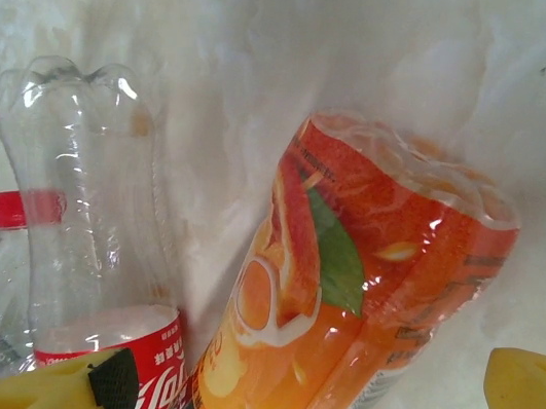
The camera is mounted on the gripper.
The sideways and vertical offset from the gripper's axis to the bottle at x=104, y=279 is 0.091 m left and 0.031 m down.
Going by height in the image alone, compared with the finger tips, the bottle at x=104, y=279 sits higher.
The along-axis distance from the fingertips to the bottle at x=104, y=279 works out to 0.081 m.
